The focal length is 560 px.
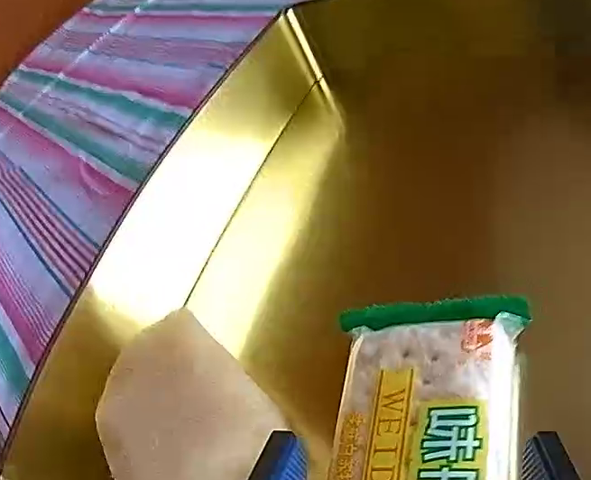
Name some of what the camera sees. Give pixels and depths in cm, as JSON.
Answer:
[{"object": "green-edged cracker packet", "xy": [417, 479], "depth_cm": 12.5}]

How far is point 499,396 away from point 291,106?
20.8 cm

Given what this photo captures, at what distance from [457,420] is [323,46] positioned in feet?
0.752

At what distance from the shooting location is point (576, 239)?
17.9 centimetres

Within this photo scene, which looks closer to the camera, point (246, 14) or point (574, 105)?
point (574, 105)

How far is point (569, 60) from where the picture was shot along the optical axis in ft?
0.785

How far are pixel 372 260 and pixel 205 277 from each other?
0.258 ft

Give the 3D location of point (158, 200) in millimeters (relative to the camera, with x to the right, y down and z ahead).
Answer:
(-58, -17, 227)

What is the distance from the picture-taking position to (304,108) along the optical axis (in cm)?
30.0

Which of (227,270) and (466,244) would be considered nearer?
(466,244)

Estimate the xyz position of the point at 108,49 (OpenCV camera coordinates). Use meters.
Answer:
(-0.207, -0.205, 0.552)

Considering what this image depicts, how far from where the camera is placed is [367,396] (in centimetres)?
14.9

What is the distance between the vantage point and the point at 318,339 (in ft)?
0.656

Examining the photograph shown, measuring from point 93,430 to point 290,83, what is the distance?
199 mm

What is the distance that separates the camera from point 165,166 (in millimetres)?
229

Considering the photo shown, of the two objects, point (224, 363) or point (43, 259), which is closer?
point (224, 363)

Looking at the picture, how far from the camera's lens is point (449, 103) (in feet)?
0.830

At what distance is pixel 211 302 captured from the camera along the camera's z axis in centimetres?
23.6
